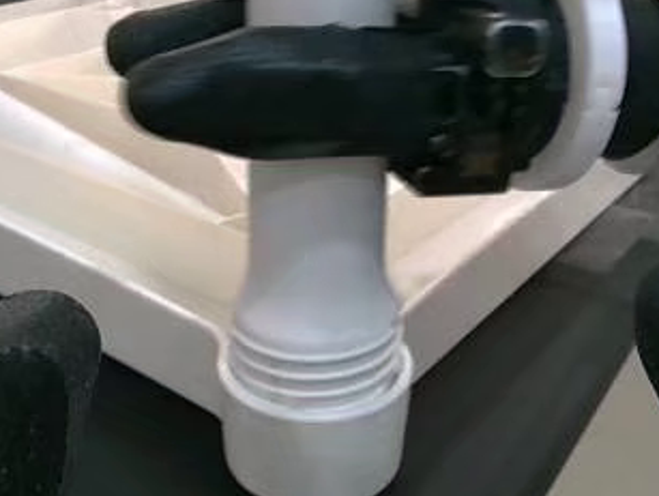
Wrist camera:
Checking: how far is the threaded socket seen at (310,432) from my camera right now (metres)? No need to be exact.
0.24 metres
Which would the camera see as farther away: the spot at pixel (28,333) or the spot at pixel (477,267)?
the spot at pixel (477,267)
camera to the spot at pixel (226,97) distance pls
(Unit: metres) No need to be exact.
0.17 metres
Could you check which is nearer to the camera, the spot at pixel (423,125) or the spot at pixel (509,312)?
the spot at pixel (423,125)
Estimate the camera's range to the spot at pixel (606,67). (Unit: metres) No need to be exact.
0.20 metres
